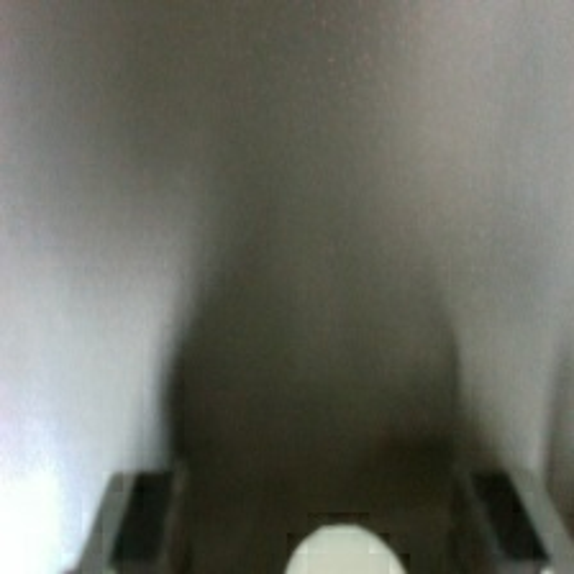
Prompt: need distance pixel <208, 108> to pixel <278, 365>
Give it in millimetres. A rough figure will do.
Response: Around 33 mm

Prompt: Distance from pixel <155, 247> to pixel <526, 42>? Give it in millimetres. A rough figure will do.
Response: Around 75 mm

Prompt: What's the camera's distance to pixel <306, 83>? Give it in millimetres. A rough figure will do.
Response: Around 77 mm

